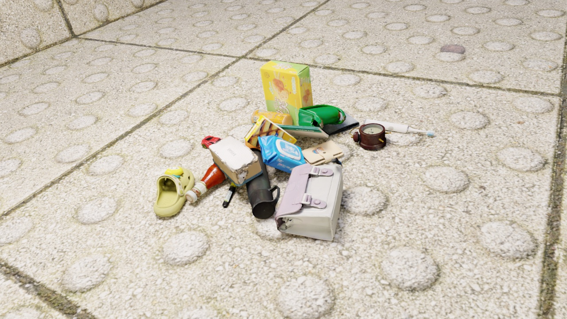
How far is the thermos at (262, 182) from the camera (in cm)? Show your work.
Edges: (253, 150), (271, 216)
Physical span parallel to the image plane: about 18.6 cm
Span in the image = sqrt((271 - 253)^2 + (216 - 150)^2) = 68 px
Focal length: about 410 px
Distance = focal length * physical span / span in the image = 410 * 18.6 / 68 = 112.1 cm
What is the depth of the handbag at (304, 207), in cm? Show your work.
Edges: (308, 163), (308, 237)
Physical span parallel to the image plane: about 18.5 cm
Span in the image = 237 - 163 = 74 px
Distance = focal length * physical span / span in the image = 410 * 18.5 / 74 = 102.5 cm
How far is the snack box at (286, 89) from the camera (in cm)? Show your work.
Edges: (293, 63), (293, 125)
Physical span parallel to the image plane: about 20.9 cm
Span in the image = 125 - 63 = 62 px
Distance = focal length * physical span / span in the image = 410 * 20.9 / 62 = 138.2 cm
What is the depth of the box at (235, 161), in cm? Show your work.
Edges: (218, 141), (253, 178)
Physical span parallel to the image plane: about 14.2 cm
Span in the image = sqrt((253 - 218)^2 + (178 - 141)^2) = 51 px
Distance = focal length * physical span / span in the image = 410 * 14.2 / 51 = 114.2 cm
